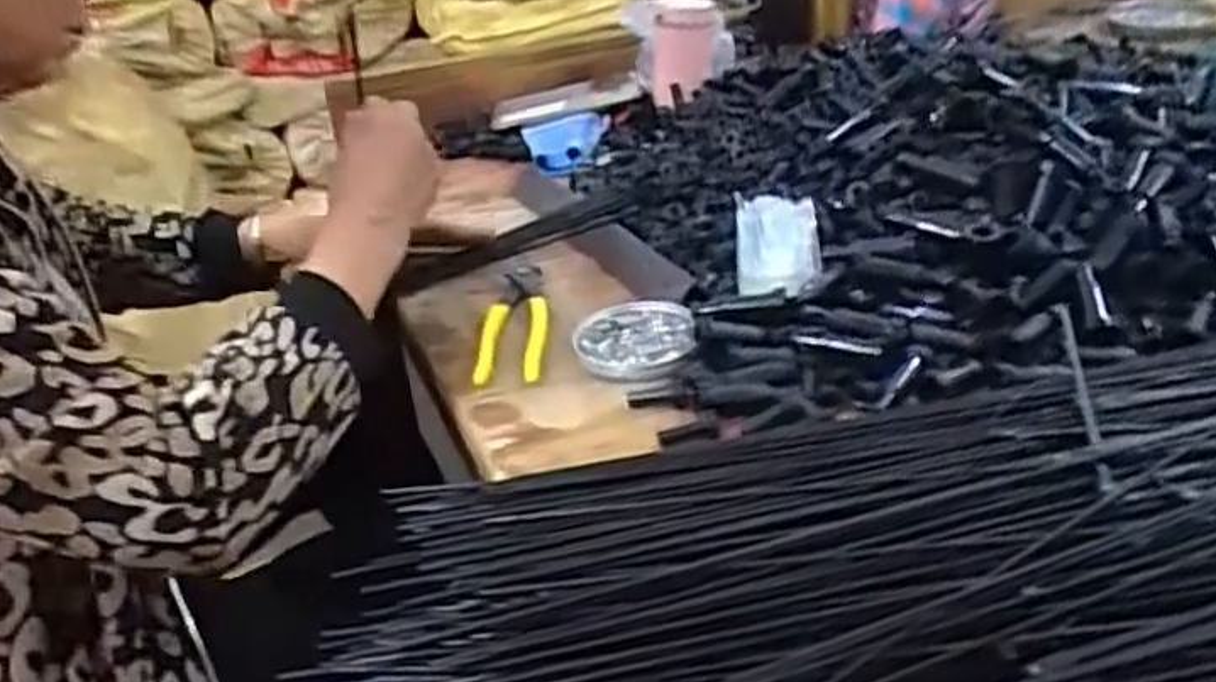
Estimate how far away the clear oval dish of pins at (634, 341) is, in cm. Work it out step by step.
Edges: (577, 358), (696, 322)
Real span across the view ≈ 9.0 cm
Span in the image = sqrt((696 - 577)^2 + (358 - 322)^2) = 124 px
Focal length ≈ 1030 px
Distance from the camera = focal length * real span / span in the image = 1030 * 9.0 / 124 = 74.8 cm
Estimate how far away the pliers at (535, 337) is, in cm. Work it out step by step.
Edges: (507, 272), (486, 385)
Real span across the view ≈ 8.7 cm
Span in the image = sqrt((507 - 486)^2 + (385 - 272)^2) = 115 px
Distance from the camera = focal length * real span / span in the image = 1030 * 8.7 / 115 = 77.9 cm
